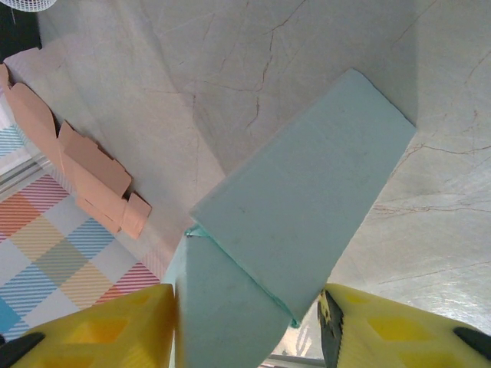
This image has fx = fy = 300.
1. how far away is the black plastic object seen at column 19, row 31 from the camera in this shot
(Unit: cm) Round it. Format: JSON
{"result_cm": 27}
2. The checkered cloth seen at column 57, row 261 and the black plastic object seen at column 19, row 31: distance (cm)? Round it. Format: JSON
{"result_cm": 62}
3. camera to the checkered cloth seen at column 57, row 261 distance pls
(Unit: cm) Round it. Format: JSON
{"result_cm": 74}
